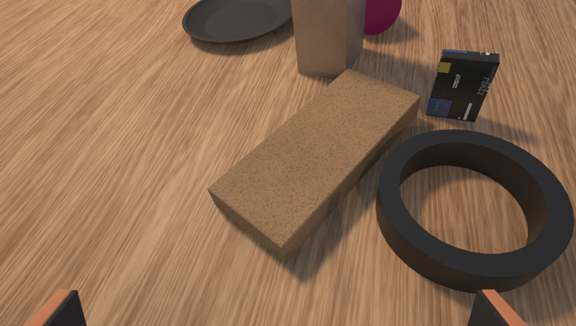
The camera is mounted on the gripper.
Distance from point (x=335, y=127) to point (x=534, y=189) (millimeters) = 124
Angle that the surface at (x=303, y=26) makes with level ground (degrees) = 90
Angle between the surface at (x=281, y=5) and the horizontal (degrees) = 24
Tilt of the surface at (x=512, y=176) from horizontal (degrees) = 90
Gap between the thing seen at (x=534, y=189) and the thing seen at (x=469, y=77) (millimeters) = 35
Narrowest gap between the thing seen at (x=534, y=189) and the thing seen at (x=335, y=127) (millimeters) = 12
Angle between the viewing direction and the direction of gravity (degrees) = 41
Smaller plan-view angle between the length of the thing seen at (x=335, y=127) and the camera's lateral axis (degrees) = 48
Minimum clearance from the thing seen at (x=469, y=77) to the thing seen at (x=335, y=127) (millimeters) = 8
